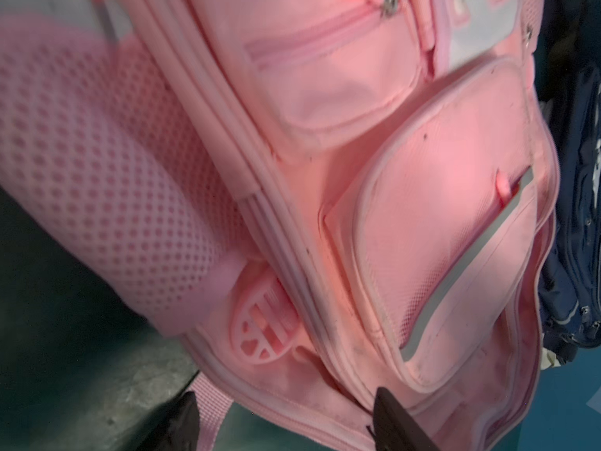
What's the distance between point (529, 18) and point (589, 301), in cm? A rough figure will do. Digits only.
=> 41
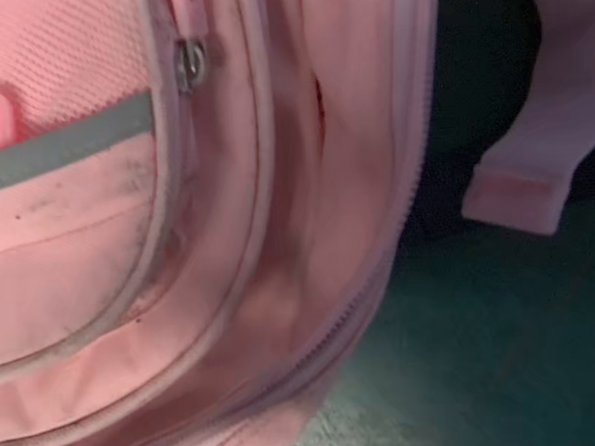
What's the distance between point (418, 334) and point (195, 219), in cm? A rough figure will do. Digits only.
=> 9
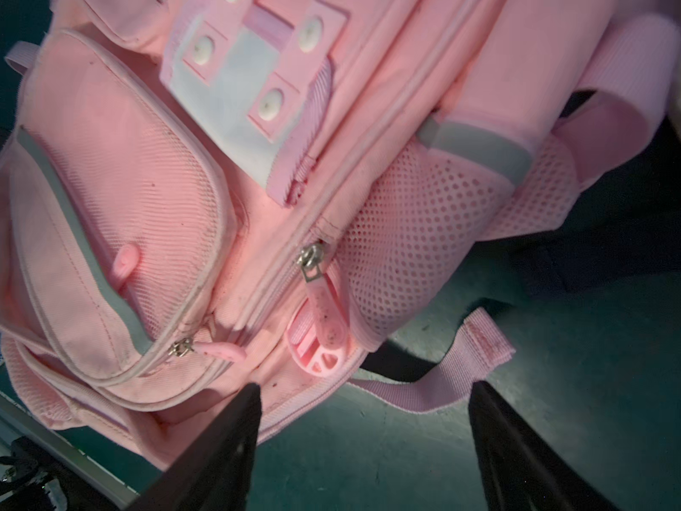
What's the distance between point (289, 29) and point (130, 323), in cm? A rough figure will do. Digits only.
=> 16
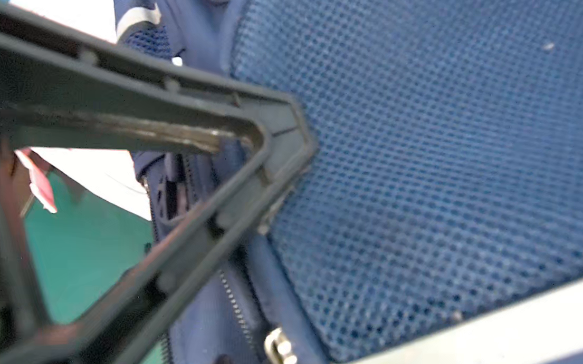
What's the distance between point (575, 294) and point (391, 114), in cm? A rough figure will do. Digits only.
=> 5
